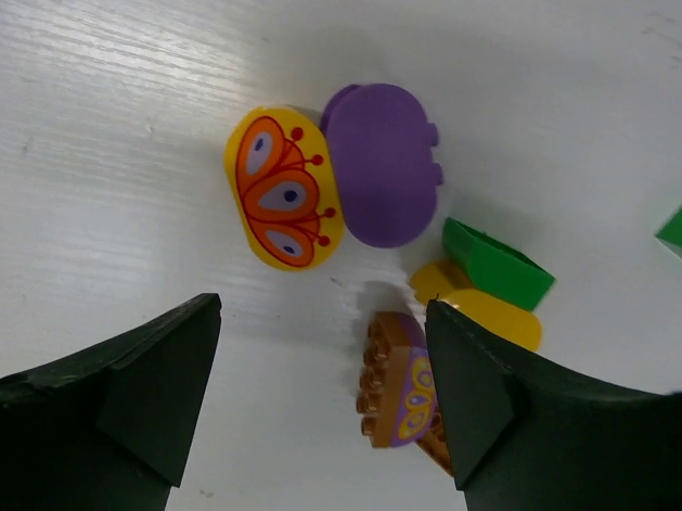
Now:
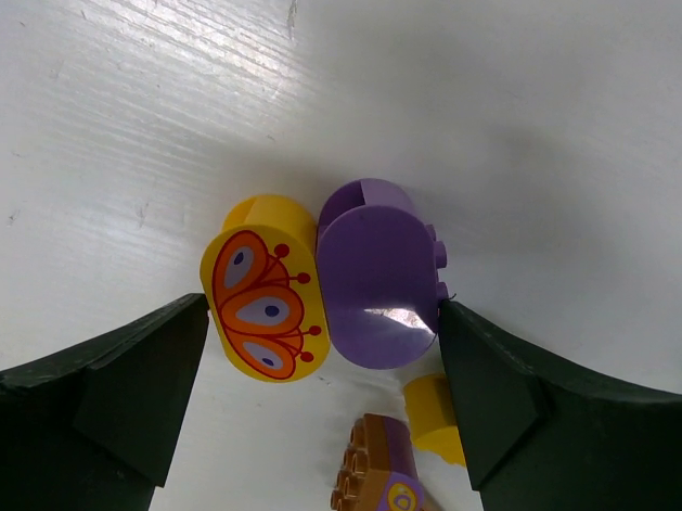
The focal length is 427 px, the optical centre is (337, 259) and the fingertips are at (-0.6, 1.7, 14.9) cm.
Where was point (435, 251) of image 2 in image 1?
[428, 131]
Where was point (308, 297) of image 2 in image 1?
[322, 179]
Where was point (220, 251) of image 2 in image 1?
[242, 139]
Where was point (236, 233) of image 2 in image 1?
[255, 120]
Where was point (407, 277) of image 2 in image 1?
[407, 153]
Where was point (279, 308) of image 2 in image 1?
[297, 192]
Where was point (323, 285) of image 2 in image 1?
[335, 166]
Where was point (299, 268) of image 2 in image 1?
[313, 150]
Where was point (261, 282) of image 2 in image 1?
[280, 167]
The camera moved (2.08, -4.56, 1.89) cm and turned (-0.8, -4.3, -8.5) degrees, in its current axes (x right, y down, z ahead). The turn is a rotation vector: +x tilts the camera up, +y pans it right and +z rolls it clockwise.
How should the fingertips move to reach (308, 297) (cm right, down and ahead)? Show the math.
Match in image 1: (322, 179)
Lens distortion: small
With the camera's turn undone = (322, 179) rotated by (0.8, 4.3, 8.5) degrees = (366, 174)
Shift in y = 174 − 297 = -123 px
Pixels from centre = 174 − 259 = -85 px
Depth = (focal length × move down − pixels from centre × move ahead) ÷ shift = (427 × (-4.56) − (-85) × 1.89) ÷ (-123) = (-1947.12 − (-160.65)) ÷ (-123) = -1786.47 ÷ (-123) = 14.5 cm
Right of the camera = (x − centre x) × depth ÷ focal length = (308 − 337) × 14.5 ÷ 427 = -1.0 cm
Down from the camera = (y − centre y) × depth ÷ focal length = (297 − 259) × 14.5 ÷ 427 = 1.3 cm
Offset = (right, down, depth) − fingertips = (-1.0, 1.3, 14.5) − (-0.6, 1.7, 14.9) = (-0.4, -0.4, -0.4) cm
Between the fingers? yes
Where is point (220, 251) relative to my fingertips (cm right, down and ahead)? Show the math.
Match in image 1: (242, 139)
Lens distortion: small
With the camera's turn undone = (242, 139) rotated by (0.8, 4.3, 8.5) degrees = (294, 124)
Shift in y = 124 − 251 = -127 px
Pixels from centre = 124 − 259 = -135 px
Depth = (focal length × move down − pixels from centre × move ahead) ÷ shift = (427 × (-4.56) − (-135) × 1.89) ÷ (-127) = (-1947.12 − (-255.15)) ÷ (-127) = -1691.97 ÷ (-127) = 13.3 cm
Right of the camera = (x − centre x) × depth ÷ focal length = (220 − 337) × 13.3 ÷ 427 = -3.6 cm
Down from the camera = (y − centre y) × depth ÷ focal length = (251 − 259) × 13.3 ÷ 427 = -0.2 cm
Offset = (right, down, depth) − fingertips = (-3.6, -0.2, 13.3) − (-0.6, 1.7, 14.9) = (-3.0, -1.9, -1.6) cm
Between the fingers? no
